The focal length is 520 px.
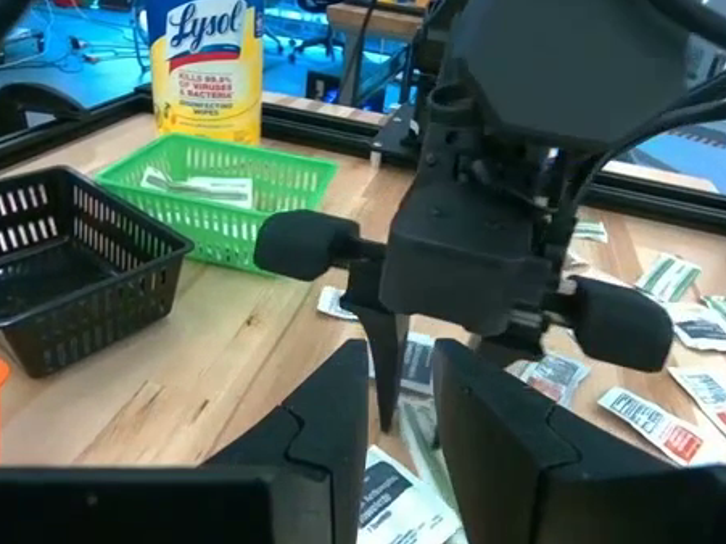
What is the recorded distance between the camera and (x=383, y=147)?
59.5 centimetres

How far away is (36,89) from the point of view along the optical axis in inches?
21.90

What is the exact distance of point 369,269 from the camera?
0.783 ft

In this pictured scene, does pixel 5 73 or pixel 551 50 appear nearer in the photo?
pixel 551 50

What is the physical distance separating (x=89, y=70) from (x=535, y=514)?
13.789 ft

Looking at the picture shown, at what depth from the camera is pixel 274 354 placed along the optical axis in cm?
31.8

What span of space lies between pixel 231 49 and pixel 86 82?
336.5cm

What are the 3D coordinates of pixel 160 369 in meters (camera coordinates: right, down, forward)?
(-0.116, 0.056, 0.296)

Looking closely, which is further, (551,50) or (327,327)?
(327,327)

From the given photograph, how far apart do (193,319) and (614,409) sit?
0.27 meters

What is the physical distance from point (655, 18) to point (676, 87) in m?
0.02

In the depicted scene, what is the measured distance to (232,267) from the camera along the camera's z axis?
1.276 feet

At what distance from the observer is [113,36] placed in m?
4.19

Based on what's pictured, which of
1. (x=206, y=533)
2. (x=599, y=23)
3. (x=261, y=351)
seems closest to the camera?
(x=206, y=533)

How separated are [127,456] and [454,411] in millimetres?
212

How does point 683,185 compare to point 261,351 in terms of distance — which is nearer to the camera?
point 261,351

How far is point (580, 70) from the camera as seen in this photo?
0.449ft

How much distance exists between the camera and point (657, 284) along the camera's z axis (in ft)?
1.46

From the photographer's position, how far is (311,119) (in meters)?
0.67

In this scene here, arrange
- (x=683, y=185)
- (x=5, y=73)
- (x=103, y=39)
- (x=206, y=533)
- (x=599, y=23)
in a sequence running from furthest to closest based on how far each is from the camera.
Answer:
(x=103, y=39) → (x=5, y=73) → (x=683, y=185) → (x=599, y=23) → (x=206, y=533)

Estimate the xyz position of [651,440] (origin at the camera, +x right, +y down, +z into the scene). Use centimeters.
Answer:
(16.2, 9.5, 29.3)

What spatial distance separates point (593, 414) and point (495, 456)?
0.881 ft

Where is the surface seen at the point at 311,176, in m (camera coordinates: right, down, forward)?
(-0.044, -0.082, 0.447)
